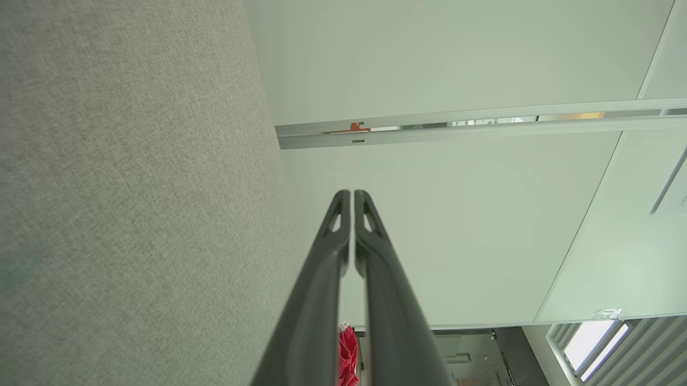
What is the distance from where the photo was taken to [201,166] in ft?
0.73

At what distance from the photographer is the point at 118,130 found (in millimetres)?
152

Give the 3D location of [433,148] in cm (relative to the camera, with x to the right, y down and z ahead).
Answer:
(26.0, -10.3, 75.5)

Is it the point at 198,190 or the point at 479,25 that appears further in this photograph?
the point at 479,25

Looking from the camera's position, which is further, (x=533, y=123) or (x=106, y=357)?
(x=533, y=123)

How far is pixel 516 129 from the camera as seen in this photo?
0.71 metres

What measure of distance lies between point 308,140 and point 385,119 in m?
0.23

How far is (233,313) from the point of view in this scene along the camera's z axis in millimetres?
257

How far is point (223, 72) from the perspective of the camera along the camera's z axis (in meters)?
0.27

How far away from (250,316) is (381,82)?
23.45 inches

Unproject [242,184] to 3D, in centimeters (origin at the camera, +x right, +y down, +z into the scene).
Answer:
(-11.2, 0.0, 29.0)

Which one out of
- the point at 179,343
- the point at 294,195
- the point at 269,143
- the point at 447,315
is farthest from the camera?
the point at 447,315

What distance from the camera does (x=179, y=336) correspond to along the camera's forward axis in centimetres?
18.9

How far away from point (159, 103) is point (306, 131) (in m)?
0.58

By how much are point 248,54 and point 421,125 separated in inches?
20.37

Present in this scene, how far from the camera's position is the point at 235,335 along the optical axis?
25.8 centimetres

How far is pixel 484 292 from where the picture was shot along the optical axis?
107.6 cm

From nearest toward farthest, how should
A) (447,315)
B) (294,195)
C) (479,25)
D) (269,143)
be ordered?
(269,143) → (479,25) → (294,195) → (447,315)

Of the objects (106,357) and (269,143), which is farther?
(269,143)

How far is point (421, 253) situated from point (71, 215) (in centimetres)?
98.4

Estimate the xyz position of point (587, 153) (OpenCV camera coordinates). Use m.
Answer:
(0.706, -0.089, 0.732)

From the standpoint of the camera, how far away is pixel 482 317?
1168mm

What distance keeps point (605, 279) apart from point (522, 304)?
331 mm
